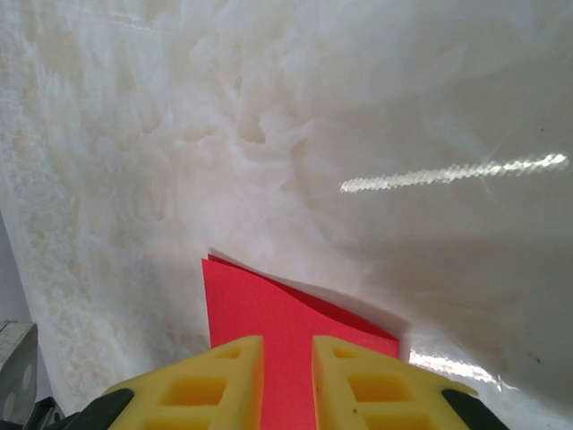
- Please determine how far apart the red paper @ (269, 309) and point (465, 211) are.
A: 17.4 centimetres B: 73.6 centimetres C: 8.5 centimetres D: 35.8 centimetres
- C: 8.5 centimetres
- Hey, which is nearer the camera, point (284, 96) or the red paper @ (269, 309)?
A: point (284, 96) B: the red paper @ (269, 309)
- A: point (284, 96)
- Can you see whether point (465, 211) or point (320, 166) is farther from the camera?
A: point (465, 211) B: point (320, 166)
- B: point (320, 166)
